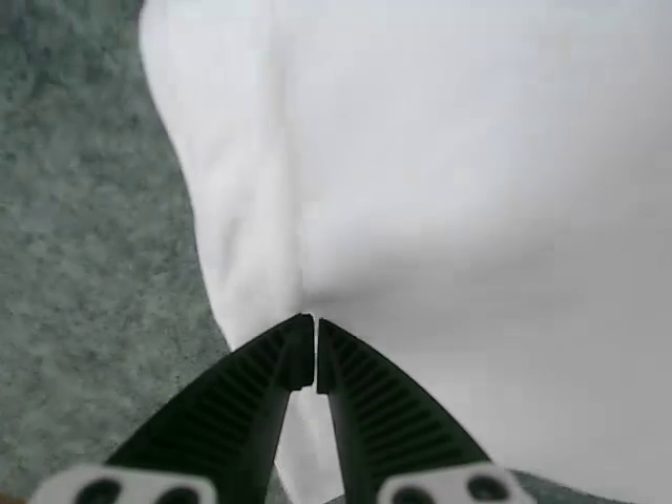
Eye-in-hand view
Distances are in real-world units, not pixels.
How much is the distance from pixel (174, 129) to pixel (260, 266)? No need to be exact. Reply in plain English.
Going straight from pixel (174, 129) to pixel (260, 266) covers 4 centimeters.
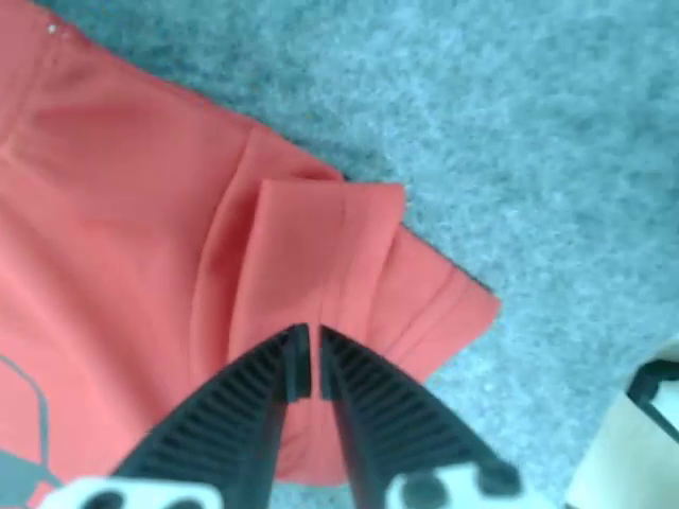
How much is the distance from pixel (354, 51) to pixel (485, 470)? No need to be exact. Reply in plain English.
Going straight from pixel (354, 51) to pixel (485, 470) covers 11 centimeters.
